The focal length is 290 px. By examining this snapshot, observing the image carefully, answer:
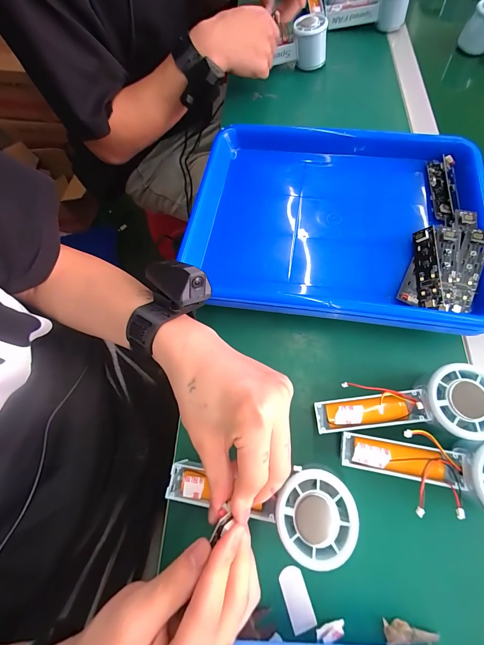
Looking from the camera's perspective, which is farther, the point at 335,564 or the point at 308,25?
the point at 308,25

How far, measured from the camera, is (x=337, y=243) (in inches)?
12.34

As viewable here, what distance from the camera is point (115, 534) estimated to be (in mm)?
351

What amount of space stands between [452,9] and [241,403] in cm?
104.4

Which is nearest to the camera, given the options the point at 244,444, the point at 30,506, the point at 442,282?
the point at 244,444

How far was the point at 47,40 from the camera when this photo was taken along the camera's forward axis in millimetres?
326

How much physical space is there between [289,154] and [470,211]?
23.4cm

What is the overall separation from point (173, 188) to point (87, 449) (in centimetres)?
52.5

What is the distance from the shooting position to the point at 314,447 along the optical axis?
0.294 m

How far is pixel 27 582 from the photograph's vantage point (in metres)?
0.320

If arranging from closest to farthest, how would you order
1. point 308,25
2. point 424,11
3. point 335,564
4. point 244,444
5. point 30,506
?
1. point 244,444
2. point 335,564
3. point 30,506
4. point 308,25
5. point 424,11

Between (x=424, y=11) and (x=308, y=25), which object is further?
(x=424, y=11)

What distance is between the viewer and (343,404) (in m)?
0.267

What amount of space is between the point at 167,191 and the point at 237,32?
348 millimetres

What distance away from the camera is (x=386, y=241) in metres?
0.303

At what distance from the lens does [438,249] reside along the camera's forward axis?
10.66 inches

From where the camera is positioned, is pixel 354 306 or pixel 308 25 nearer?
pixel 354 306

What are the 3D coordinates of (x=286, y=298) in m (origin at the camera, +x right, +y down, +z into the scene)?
(0.046, -0.027, 0.276)

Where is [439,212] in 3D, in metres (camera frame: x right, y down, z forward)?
(0.233, -0.130, 0.295)

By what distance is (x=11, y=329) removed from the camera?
0.892 ft

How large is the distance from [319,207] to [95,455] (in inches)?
15.09

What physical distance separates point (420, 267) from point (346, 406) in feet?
0.537

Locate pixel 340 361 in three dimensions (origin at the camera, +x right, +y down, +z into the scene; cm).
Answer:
(11.0, 3.8, 30.8)
